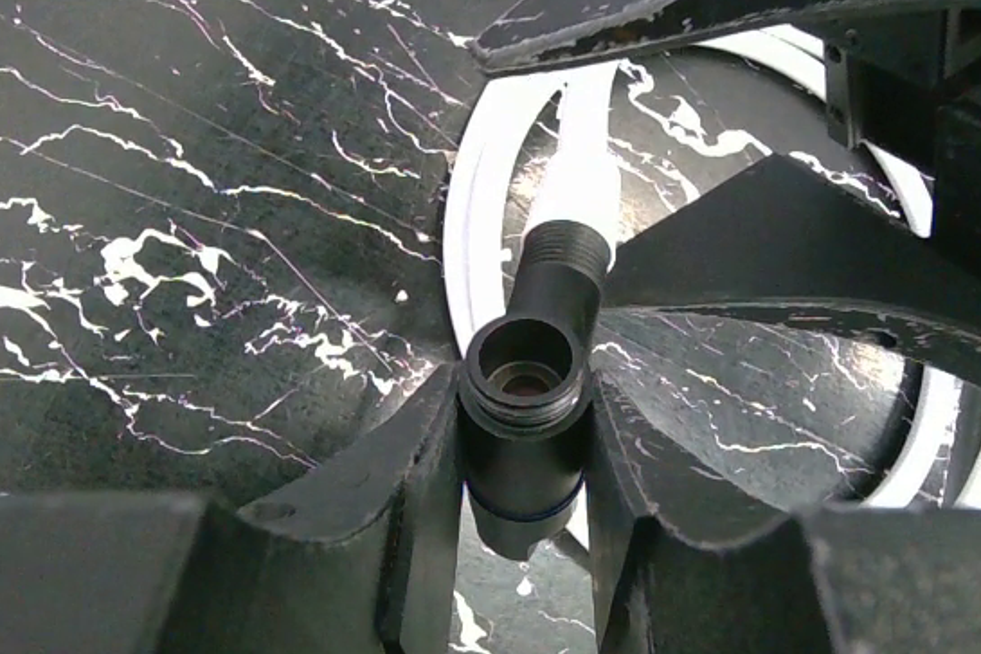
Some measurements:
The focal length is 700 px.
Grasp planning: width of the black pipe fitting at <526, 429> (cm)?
About 2.2cm
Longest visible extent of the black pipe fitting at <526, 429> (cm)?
About 7.2cm
